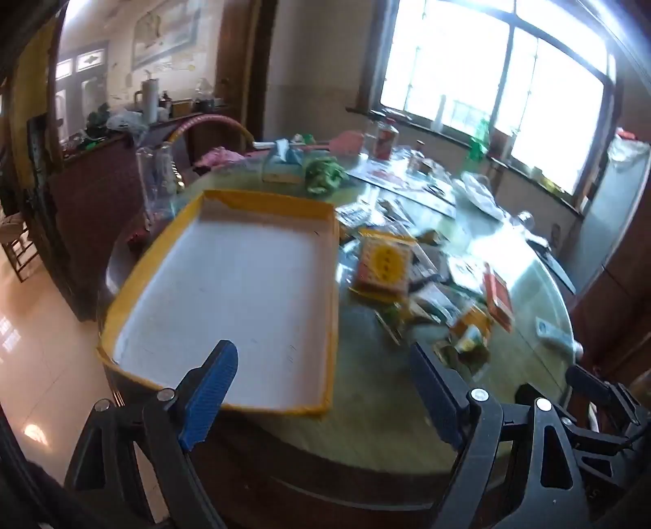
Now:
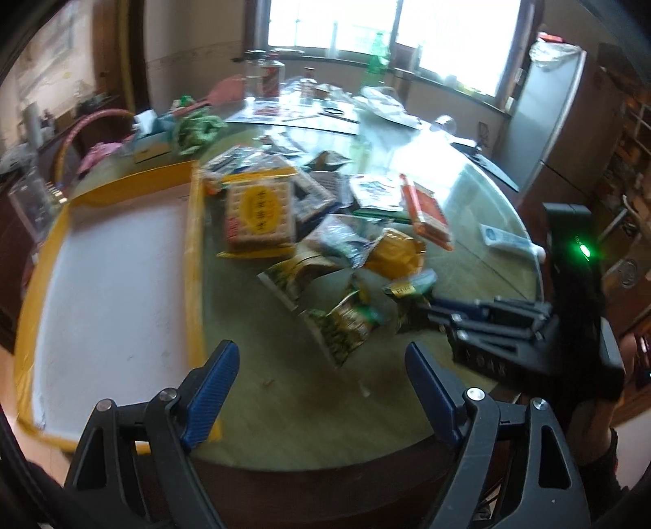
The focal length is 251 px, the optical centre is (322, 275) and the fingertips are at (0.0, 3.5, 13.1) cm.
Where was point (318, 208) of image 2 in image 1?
[424, 275]
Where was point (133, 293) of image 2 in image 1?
[264, 294]
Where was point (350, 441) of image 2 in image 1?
[407, 456]
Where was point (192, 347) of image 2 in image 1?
[328, 352]
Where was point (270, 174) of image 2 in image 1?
[395, 238]
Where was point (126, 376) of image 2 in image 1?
[244, 356]
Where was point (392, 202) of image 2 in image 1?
[476, 284]
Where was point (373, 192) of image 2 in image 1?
[463, 273]
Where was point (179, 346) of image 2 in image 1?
[306, 346]
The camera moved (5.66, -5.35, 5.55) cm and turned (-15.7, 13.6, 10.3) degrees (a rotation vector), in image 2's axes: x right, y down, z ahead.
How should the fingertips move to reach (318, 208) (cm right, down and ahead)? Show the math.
Same point in image 1: (424, 275)
Lens distortion: too large to triangulate
Depth by eye ≈ 27.8 cm
Right of the camera ≈ -0.4 cm
Down from the camera ≈ -7.6 cm
From the fingertips = (right, down, depth) − fingertips = (-0.4, -7.6, 27.8) − (0.0, 3.5, 13.1) = (-0.4, -11.1, 14.7) cm
Would closing now pinch that exact spot? no
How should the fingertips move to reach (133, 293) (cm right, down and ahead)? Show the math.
Same point in image 1: (264, 294)
Lens distortion: too large to triangulate
Depth by eye ≈ 19.9 cm
Right of the camera ≈ -19.0 cm
Down from the camera ≈ 1.8 cm
From the fingertips = (right, down, depth) − fingertips = (-19.0, 1.8, 19.9) − (0.0, 3.5, 13.1) = (-19.0, -1.7, 6.8) cm
Would closing now pinch that exact spot? no
